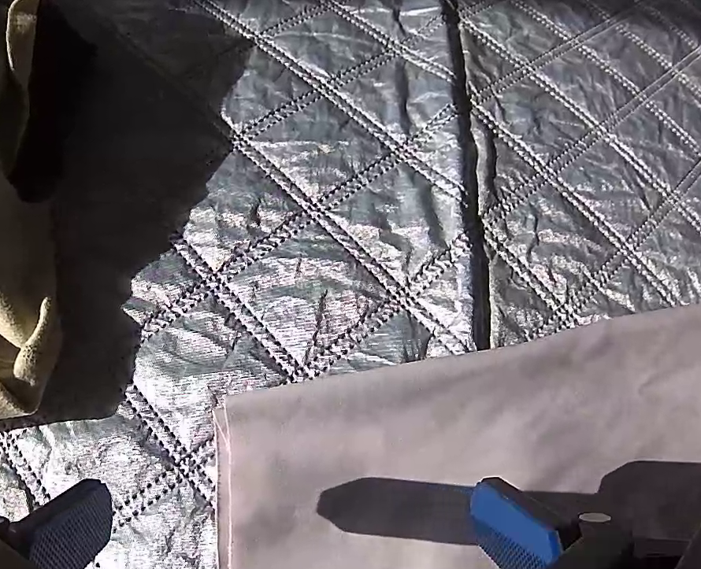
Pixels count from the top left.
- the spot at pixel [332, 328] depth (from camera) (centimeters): 21.4
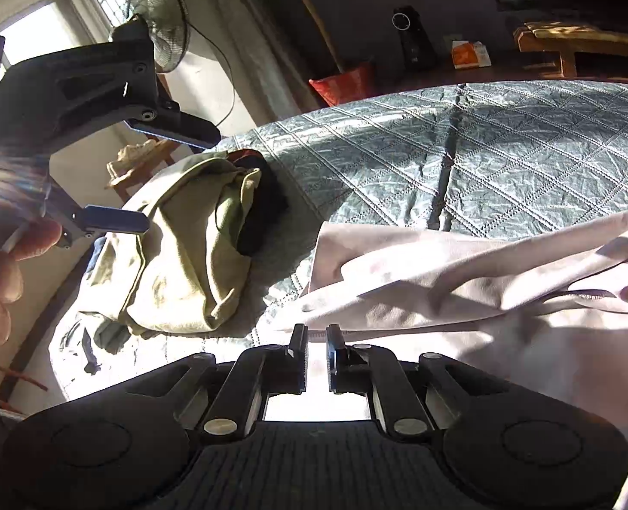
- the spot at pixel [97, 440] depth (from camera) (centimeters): 4.3
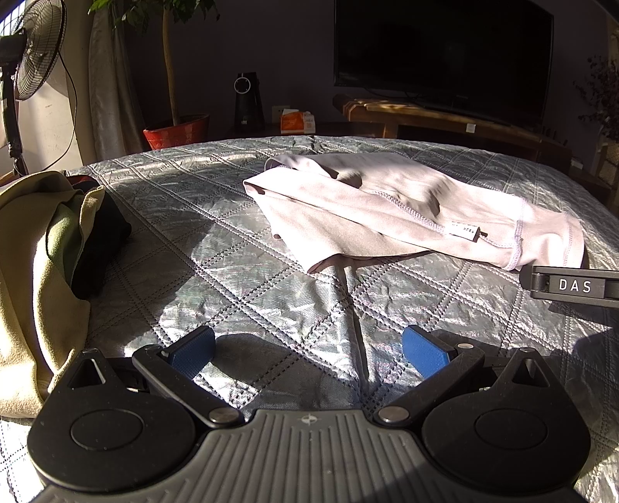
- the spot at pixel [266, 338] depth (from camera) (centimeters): 15.2
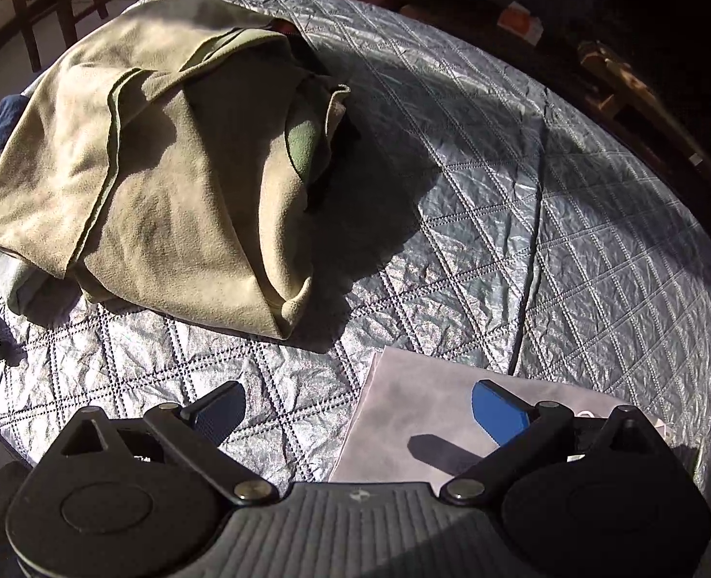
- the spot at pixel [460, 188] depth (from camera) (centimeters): 30.4
